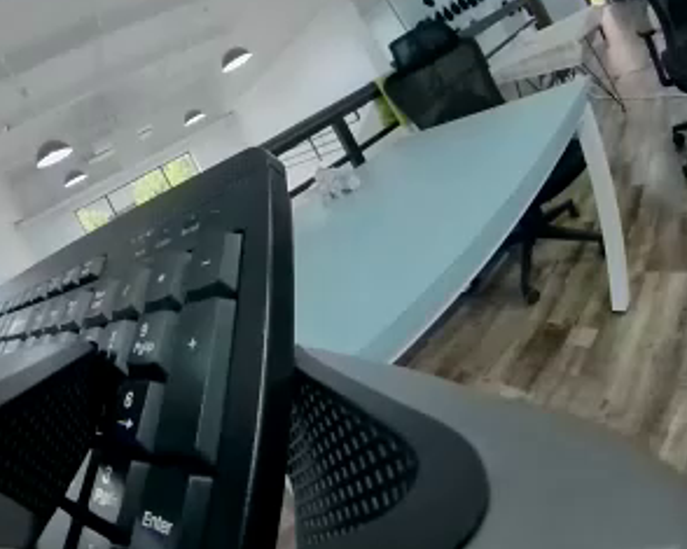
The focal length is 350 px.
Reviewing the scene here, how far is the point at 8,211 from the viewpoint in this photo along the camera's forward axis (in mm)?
4782

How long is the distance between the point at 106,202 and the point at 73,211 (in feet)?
2.541

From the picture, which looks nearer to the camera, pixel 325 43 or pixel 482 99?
pixel 482 99

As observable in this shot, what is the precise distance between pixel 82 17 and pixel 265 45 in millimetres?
3462

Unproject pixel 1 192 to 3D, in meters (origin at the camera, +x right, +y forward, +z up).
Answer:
(-6.121, 4.284, 1.178)

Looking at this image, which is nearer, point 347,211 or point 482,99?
point 347,211

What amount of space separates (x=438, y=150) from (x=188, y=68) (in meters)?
6.139

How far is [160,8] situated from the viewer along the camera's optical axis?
330.7 centimetres

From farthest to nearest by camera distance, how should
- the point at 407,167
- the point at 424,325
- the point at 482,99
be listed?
the point at 482,99
the point at 407,167
the point at 424,325

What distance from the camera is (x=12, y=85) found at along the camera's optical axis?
257.2 cm

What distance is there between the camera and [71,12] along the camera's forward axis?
233.3 cm

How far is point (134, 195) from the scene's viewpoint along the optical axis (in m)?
6.631

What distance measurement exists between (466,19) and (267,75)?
12.144 ft

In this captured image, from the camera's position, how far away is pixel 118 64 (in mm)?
3804

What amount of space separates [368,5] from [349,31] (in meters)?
0.752

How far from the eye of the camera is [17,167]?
4.168 metres

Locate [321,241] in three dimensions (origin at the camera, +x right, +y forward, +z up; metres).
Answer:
(-0.049, 0.850, 0.075)

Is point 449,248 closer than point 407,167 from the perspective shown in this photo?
Yes

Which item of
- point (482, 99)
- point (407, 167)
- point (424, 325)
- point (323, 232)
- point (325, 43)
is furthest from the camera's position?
point (325, 43)

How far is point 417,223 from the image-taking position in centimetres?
70.6

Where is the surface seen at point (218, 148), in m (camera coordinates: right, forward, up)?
(-2.704, 7.337, 2.831)

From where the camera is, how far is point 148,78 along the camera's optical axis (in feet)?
15.311

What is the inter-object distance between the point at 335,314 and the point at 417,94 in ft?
4.507
